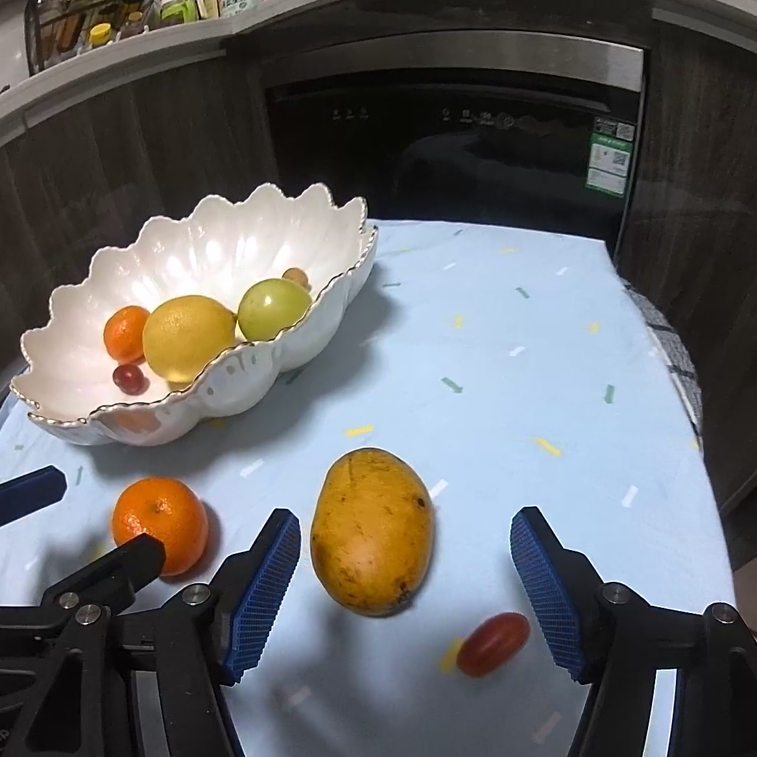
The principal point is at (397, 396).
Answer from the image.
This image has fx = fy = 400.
Where is the mango located with respect to the camera? Answer as x, y, z in cm, with axes x right, y down, z forward.
[-1.1, 4.6, 13.5]
